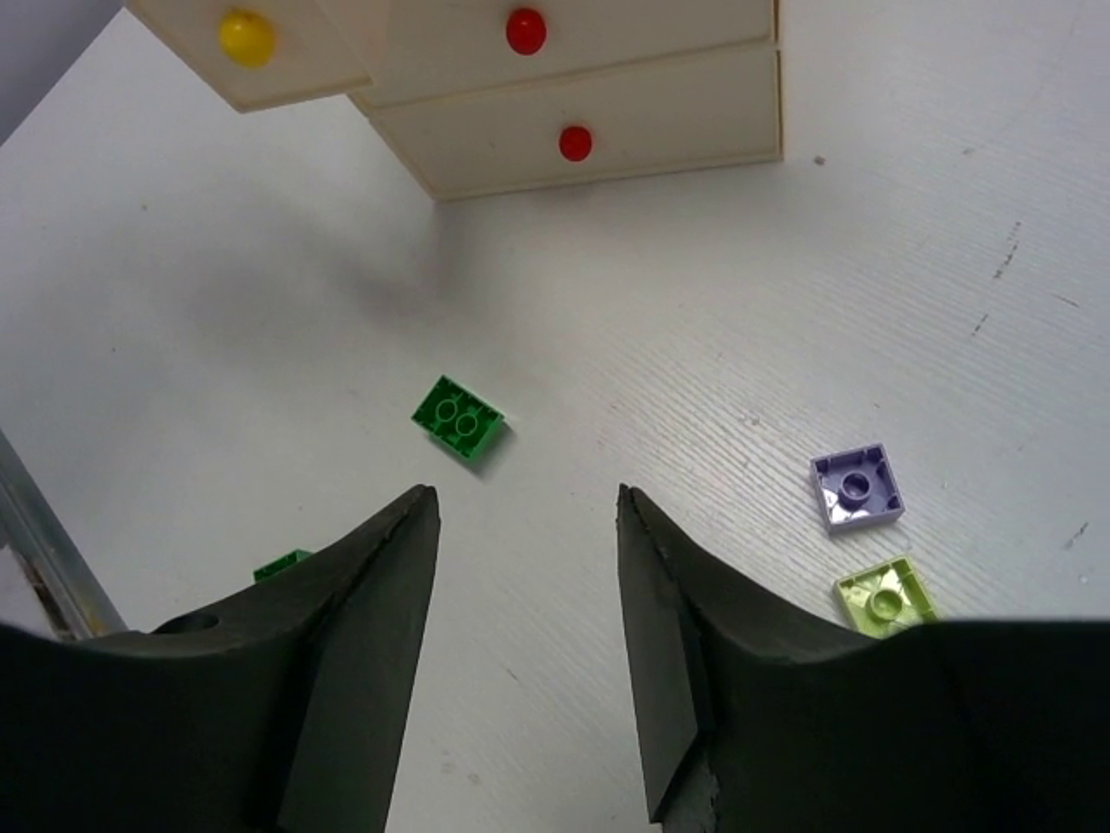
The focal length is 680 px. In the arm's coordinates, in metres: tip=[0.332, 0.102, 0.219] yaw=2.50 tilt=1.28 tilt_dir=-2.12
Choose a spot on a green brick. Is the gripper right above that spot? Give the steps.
Green brick: at (453, 415)
Spot straight below the gripper: (670, 609)
Error right in the picture: about -0.111 m
Error up in the picture: about 0.105 m
Picture right, in the arm's axes = (cos(yaw), sin(yaw)) = (cos(2.50), sin(2.50)) = (-0.801, 0.598)
Picture up, in the arm's axes = (-sin(yaw), cos(yaw)) = (-0.598, -0.801)
Move = error right * picture right + error up * picture up = -0.111 * (-0.801, 0.598) + 0.105 * (-0.598, -0.801) = (0.026, -0.150) m
Goal = tip + move = (0.332, 0.102) + (0.026, -0.150) = (0.358, -0.048) m
Length of the move = sqrt(0.026^2 + (-0.150)^2) = 0.152 m
Lined up (within 0.02 m)? 0.152 >= 0.02, so no
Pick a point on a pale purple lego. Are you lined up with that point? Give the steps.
Pale purple lego: at (854, 481)
Spot straight below the gripper: (670, 609)
Error right in the picture: about 0.089 m
Error up in the picture: about 0.051 m
Picture right, in the arm's axes = (cos(yaw), sin(yaw)) = (cos(2.50), sin(2.50)) = (-0.801, 0.598)
Picture up, in the arm's axes = (-sin(yaw), cos(yaw)) = (-0.598, -0.801)
Move = error right * picture right + error up * picture up = 0.089 * (-0.801, 0.598) + 0.051 * (-0.598, -0.801) = (-0.102, 0.012) m
Goal = tip + move = (0.332, 0.102) + (-0.102, 0.012) = (0.230, 0.114) m
Length of the move = sqrt((-0.102)^2 + 0.012^2) = 0.103 m
Lined up (within 0.02 m)? 0.103 >= 0.02, so no
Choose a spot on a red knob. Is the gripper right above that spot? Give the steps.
Red knob: at (526, 30)
Spot straight below the gripper: (670, 609)
Error right in the picture: about -0.032 m
Error up in the picture: about 0.247 m
Picture right, in the arm's axes = (cos(yaw), sin(yaw)) = (cos(2.50), sin(2.50)) = (-0.801, 0.598)
Picture up, in the arm's axes = (-sin(yaw), cos(yaw)) = (-0.598, -0.801)
Move = error right * picture right + error up * picture up = -0.032 * (-0.801, 0.598) + 0.247 * (-0.598, -0.801) = (-0.122, -0.217) m
Goal = tip + move = (0.332, 0.102) + (-0.122, -0.217) = (0.210, -0.115) m
Length of the move = sqrt((-0.122)^2 + (-0.217)^2) = 0.249 m
Lined up (within 0.02 m)? 0.249 >= 0.02, so no
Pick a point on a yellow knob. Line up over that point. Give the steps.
Yellow knob: at (248, 39)
Spot straight below the gripper: (670, 609)
Error right in the picture: about -0.113 m
Error up in the picture: about 0.183 m
Picture right, in the arm's axes = (cos(yaw), sin(yaw)) = (cos(2.50), sin(2.50)) = (-0.801, 0.598)
Picture up, in the arm's axes = (-sin(yaw), cos(yaw)) = (-0.598, -0.801)
Move = error right * picture right + error up * picture up = -0.113 * (-0.801, 0.598) + 0.183 * (-0.598, -0.801) = (-0.019, -0.214) m
Goal = tip + move = (0.332, 0.102) + (-0.019, -0.214) = (0.313, -0.112) m
Length of the move = sqrt((-0.019)^2 + (-0.214)^2) = 0.215 m
Lined up before the move (within 0.02 m)? 0.215 >= 0.02, so no
